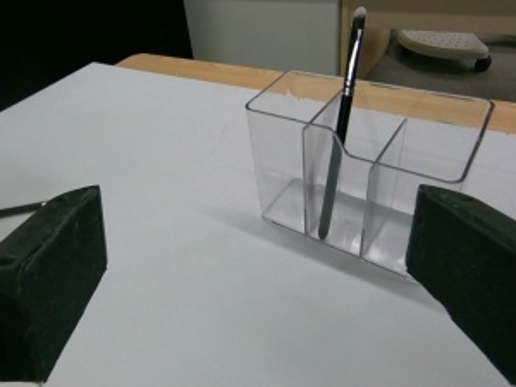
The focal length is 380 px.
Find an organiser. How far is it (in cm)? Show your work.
Location: (410, 148)
Edge pixels: (317, 239), (379, 84)
Apparent size = sqrt((379 - 317)^2 + (239 - 84)^2) = 167 px
Real size ≈ 11.3 cm
Depth = focal length * real size / apparent size = 380 * 11.3 / 167 = 25.7 cm
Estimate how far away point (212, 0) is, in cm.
164.2
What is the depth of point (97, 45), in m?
1.556
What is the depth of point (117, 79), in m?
0.577
